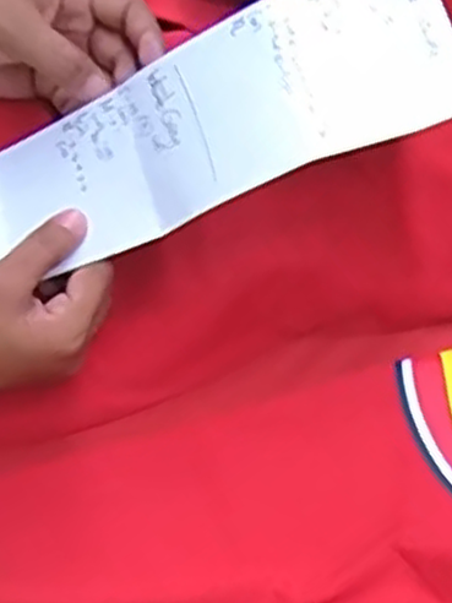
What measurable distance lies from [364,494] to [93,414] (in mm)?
153

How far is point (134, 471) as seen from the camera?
450 millimetres

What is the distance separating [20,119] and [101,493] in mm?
202

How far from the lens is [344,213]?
49.3 centimetres

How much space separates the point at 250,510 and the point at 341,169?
190 mm

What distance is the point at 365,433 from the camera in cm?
47.5

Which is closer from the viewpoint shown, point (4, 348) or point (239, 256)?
point (4, 348)

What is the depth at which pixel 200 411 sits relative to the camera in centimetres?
48.2

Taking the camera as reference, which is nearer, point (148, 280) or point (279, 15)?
point (279, 15)

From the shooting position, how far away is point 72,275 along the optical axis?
428 millimetres

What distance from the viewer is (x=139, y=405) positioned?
487 mm

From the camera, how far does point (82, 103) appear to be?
445 millimetres

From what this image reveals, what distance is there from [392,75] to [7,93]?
20.6 centimetres

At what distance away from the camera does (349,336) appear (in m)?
0.513

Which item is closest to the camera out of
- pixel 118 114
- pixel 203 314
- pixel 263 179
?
pixel 263 179

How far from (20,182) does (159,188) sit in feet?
0.281

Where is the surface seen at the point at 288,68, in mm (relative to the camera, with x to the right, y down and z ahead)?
(27, -103, 399)

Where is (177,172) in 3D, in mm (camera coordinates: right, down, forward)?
(-23, -61, 416)

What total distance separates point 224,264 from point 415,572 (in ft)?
0.607

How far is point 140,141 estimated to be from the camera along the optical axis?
430 mm

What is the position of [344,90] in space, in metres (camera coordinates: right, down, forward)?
(0.051, -0.092, 0.395)

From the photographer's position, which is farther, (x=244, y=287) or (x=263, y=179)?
(x=244, y=287)

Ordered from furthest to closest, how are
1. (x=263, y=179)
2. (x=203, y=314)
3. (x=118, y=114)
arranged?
(x=203, y=314)
(x=118, y=114)
(x=263, y=179)
